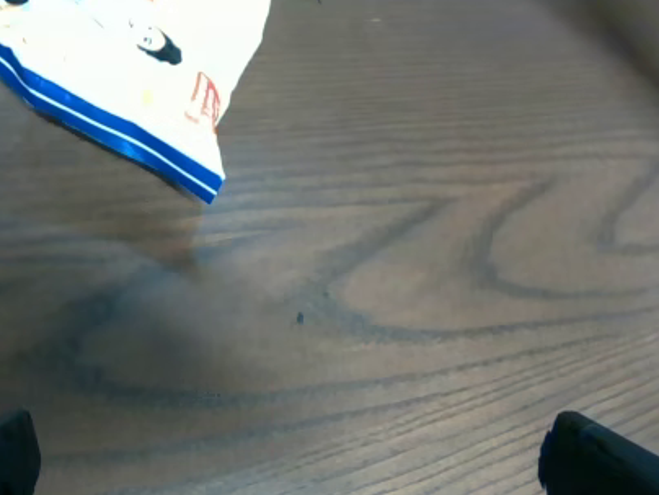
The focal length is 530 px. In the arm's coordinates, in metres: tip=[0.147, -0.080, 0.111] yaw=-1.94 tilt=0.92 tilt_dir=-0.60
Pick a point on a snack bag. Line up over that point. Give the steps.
Snack bag: pixel (123, 48)
Spot straight below the gripper: (193, 471)
Gap right in the picture ≈ -0.045 m
Gap up in the picture ≈ 0.136 m
Picture right, in the arm's axes = (cos(yaw), sin(yaw)) = (cos(-1.94), sin(-1.94)) = (-0.361, -0.933)
Picture up, in the arm's axes = (-sin(yaw), cos(yaw)) = (0.933, -0.361)
Move = gap right × picture right + gap up × picture up = -0.045 × (-0.361, -0.933) + 0.136 × (0.933, -0.361) = (0.143, -0.007) m
New position = tip + move = (0.147, -0.080) + (0.143, -0.007) = (0.290, -0.087) m
Length of the move = √(0.143² + (-0.007)²) = 0.143 m
Lined up already (within 0.02 m)? 0.143 ≥ 0.02, so no
